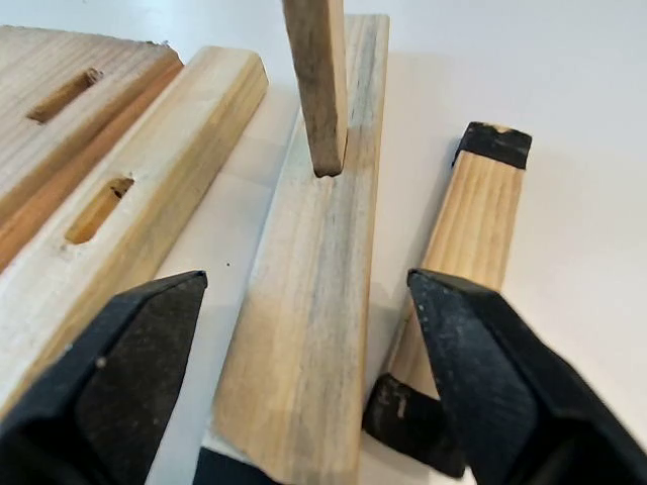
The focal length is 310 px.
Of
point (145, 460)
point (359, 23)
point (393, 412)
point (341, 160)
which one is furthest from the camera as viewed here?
point (359, 23)

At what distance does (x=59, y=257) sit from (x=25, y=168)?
0.166 feet

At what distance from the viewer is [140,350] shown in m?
0.065

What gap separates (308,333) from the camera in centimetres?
9.1

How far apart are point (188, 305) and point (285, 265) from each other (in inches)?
1.28

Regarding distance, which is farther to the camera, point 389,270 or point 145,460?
point 389,270

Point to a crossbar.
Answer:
[315, 82]

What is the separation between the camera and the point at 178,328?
0.079m

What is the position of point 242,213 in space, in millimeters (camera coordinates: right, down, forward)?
(-35, -22, 142)

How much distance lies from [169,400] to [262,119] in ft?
0.497

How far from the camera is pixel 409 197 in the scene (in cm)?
13.8

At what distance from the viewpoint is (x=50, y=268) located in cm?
10.2

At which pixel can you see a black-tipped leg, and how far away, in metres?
[475,232], 0.117 metres

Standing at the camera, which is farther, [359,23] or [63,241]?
[359,23]

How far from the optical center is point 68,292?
0.097 m

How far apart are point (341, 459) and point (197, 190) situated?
0.119m

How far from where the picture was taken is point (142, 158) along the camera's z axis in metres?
0.126

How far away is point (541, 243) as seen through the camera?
12.7cm

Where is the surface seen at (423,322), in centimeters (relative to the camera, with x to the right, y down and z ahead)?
(3.1, 1.8, 9.0)
